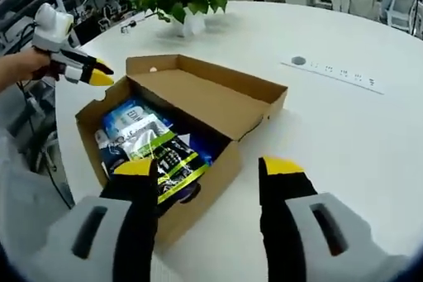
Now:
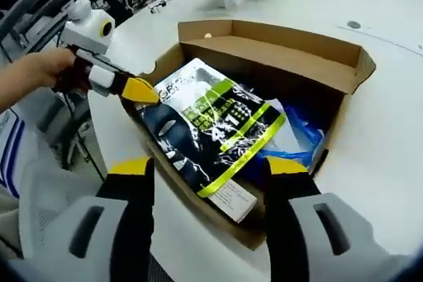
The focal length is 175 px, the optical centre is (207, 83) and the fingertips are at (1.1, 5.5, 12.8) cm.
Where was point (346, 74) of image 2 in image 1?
[254, 117]
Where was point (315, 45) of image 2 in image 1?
[246, 85]
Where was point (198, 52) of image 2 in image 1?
[140, 87]
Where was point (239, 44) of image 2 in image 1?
[175, 81]
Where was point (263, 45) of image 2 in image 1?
[198, 84]
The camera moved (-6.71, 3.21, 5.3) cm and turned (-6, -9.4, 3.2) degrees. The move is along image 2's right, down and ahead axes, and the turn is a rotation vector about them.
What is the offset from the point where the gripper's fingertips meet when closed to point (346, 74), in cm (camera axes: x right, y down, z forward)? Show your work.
Match in image 1: (254, 117)
Lens distortion: too large to triangulate
Depth ≈ 17.4 cm
Right of the camera ≈ 18.2 cm
Down from the camera ≈ -1.1 cm
From the fingertips = (right, down, depth) - fingertips = (18.2, -1.1, 17.4) - (1.1, 5.5, 12.8) = (17.1, -6.6, 4.6) cm
Is that point where the fingertips would close? no
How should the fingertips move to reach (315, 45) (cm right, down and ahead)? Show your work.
Match in image 1: (246, 85)
Lens distortion: too large to triangulate
Depth ≈ 26.5 cm
Right of the camera ≈ 19.4 cm
Down from the camera ≈ -6.7 cm
From the fingertips = (right, down, depth) - fingertips = (19.4, -6.7, 26.5) - (1.1, 5.5, 12.8) = (18.3, -12.2, 13.7) cm
Is that point where the fingertips would close? no
